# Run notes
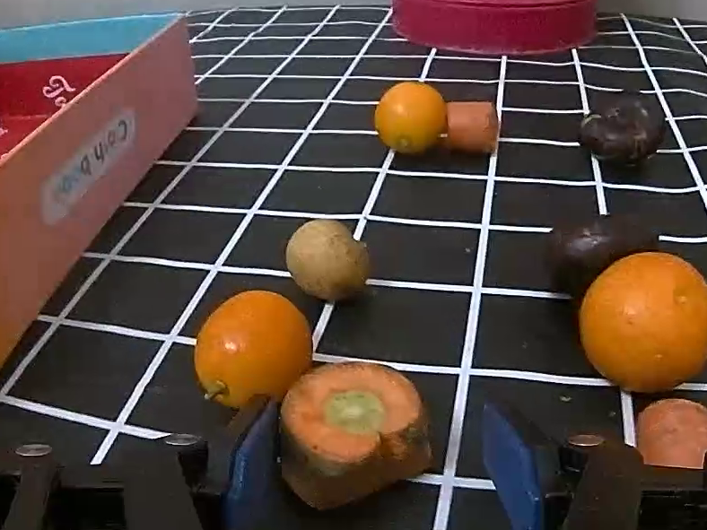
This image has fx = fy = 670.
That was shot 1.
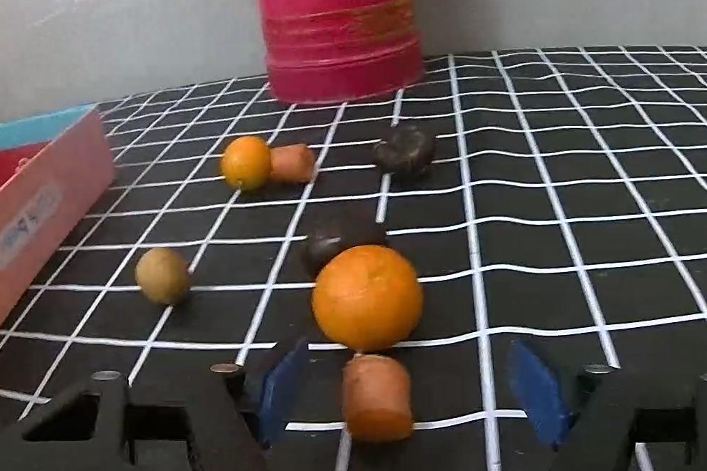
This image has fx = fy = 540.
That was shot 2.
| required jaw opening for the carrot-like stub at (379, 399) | 2.1 cm |
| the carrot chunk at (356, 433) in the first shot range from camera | 14.5 cm |
